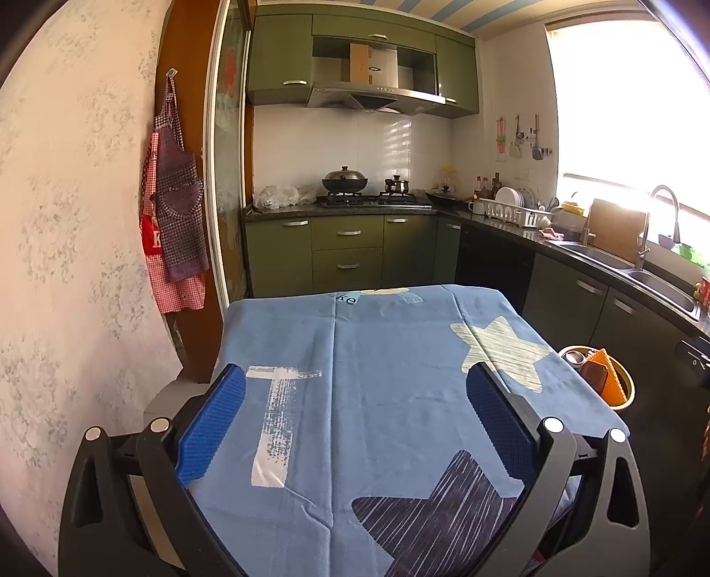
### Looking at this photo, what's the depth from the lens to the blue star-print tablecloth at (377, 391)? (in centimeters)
~36.3 cm

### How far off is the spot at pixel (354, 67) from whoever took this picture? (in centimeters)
~142.1 cm

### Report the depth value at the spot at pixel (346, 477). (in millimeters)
~238 mm

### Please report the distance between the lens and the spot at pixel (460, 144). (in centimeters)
~198.5 cm

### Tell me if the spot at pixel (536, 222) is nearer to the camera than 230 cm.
Yes

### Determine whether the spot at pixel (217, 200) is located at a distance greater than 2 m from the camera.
No

